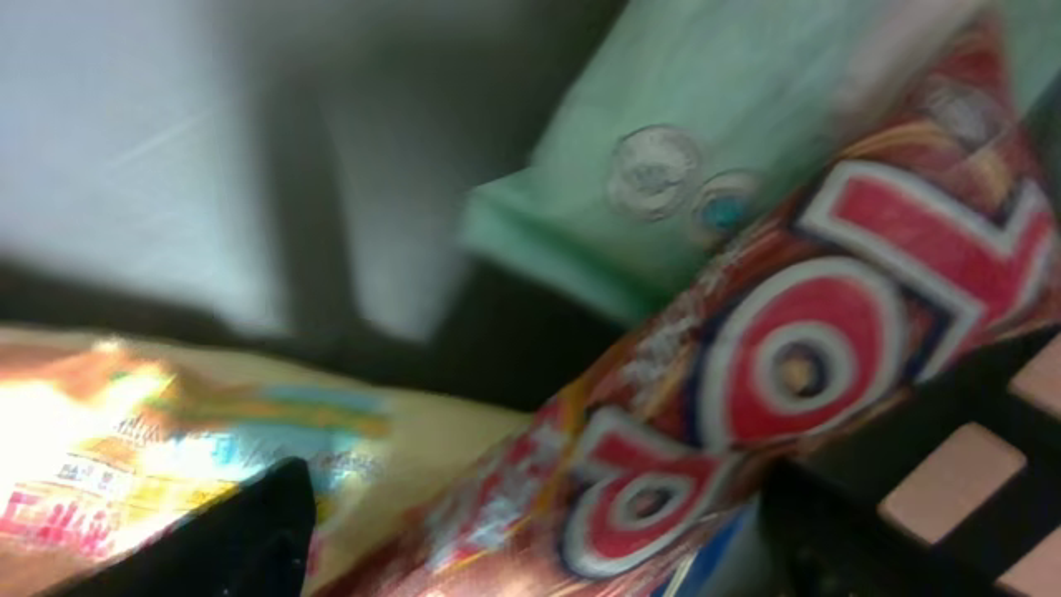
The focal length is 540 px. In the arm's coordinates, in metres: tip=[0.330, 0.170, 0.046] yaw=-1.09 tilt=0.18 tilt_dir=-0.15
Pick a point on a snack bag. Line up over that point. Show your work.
Snack bag: pixel (141, 440)
Going straight down, the gripper lands at: (528, 489)
Error right in the image ~ -0.068 m
Error up in the image ~ 0.008 m
Image right, in the arm's axes = (cos(yaw), sin(yaw)) = (cos(-1.09), sin(-1.09)) = (0.462, -0.887)
Image up, in the arm's axes = (-sin(yaw), cos(yaw)) = (0.887, 0.462)
Move = error right * image right + error up * image up = -0.068 * (0.462, -0.887) + 0.008 * (0.887, 0.462) = (-0.024, 0.064) m
Goal = tip + move = (0.330, 0.170) + (-0.024, 0.064) = (0.306, 0.234) m
Distance to move = sqrt((-0.024)**2 + 0.064**2) = 0.068 m
Lined up before the move (within 0.02 m)? 0.068 >= 0.02, so no
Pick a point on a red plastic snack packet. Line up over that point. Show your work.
Red plastic snack packet: pixel (892, 272)
Going straight down, the gripper lands at: (528, 489)
Error right in the image ~ 0.046 m
Error up in the image ~ 0.043 m
Image right, in the arm's axes = (cos(yaw), sin(yaw)) = (cos(-1.09), sin(-1.09)) = (0.462, -0.887)
Image up, in the arm's axes = (-sin(yaw), cos(yaw)) = (0.887, 0.462)
Move = error right * image right + error up * image up = 0.046 * (0.462, -0.887) + 0.043 * (0.887, 0.462) = (0.059, -0.021) m
Goal = tip + move = (0.330, 0.170) + (0.059, -0.021) = (0.389, 0.149) m
Distance to move = sqrt(0.059**2 + (-0.021)**2) = 0.063 m
Lined up before the move (within 0.02 m)? 0.063 >= 0.02, so no
